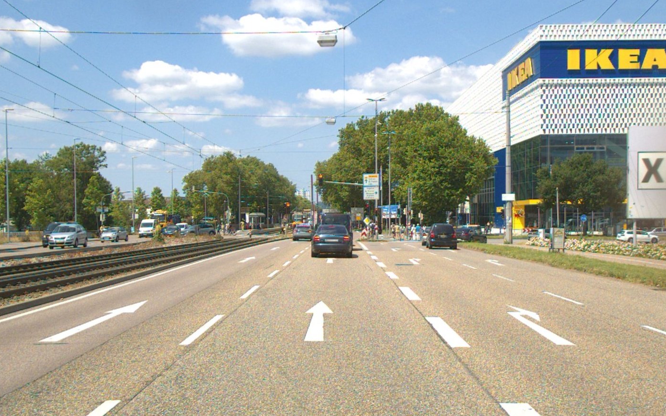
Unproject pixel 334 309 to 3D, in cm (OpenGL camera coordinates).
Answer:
(2, -170, -1349)

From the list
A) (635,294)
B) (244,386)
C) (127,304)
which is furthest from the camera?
(635,294)

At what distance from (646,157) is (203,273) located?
23.3 metres

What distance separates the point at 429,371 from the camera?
7.78m

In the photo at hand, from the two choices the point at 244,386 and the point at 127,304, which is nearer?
the point at 244,386

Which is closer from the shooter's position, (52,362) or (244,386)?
(244,386)

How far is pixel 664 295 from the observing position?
16916 millimetres

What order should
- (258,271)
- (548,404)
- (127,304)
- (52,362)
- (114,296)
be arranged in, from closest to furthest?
(548,404) < (52,362) < (127,304) < (114,296) < (258,271)

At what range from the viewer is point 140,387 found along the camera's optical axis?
7.24 m

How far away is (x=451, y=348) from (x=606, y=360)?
5.79ft

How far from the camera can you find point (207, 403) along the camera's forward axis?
6561 millimetres

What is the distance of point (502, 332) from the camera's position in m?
10.7

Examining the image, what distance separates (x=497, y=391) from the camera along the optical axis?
22.3ft

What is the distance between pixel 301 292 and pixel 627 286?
8.73 metres

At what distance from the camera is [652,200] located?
3660cm

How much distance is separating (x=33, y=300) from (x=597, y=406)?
41.4ft

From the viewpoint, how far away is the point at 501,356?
8787mm

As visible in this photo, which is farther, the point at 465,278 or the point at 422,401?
the point at 465,278

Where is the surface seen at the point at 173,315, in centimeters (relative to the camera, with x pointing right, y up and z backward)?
(-261, -168, -1254)

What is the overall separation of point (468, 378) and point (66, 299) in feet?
33.7

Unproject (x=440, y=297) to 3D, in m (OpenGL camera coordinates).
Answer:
(2.20, -1.76, -15.65)

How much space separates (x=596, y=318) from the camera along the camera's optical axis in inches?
488

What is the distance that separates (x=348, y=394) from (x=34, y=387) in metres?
2.91
